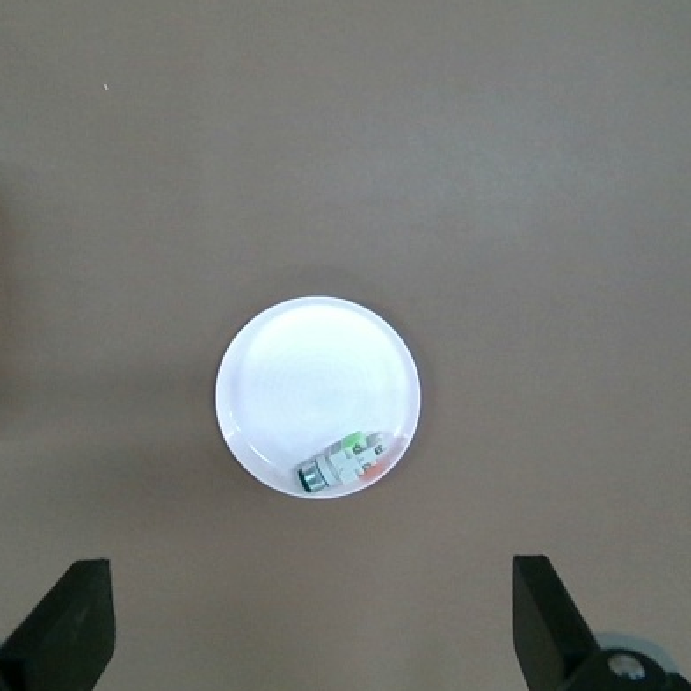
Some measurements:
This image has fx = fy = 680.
Before I do anything, I need to know how wide the white plate is. 0.185 m
